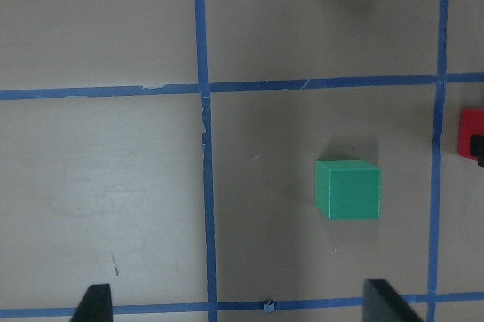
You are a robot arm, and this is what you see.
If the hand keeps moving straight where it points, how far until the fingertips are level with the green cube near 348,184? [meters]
The green cube near 348,184 is 0.225 meters ahead.
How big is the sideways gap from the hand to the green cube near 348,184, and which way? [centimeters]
Best guess: 12.4 centimeters to the right.
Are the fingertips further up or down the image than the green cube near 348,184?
In the image, the fingertips appear further down.
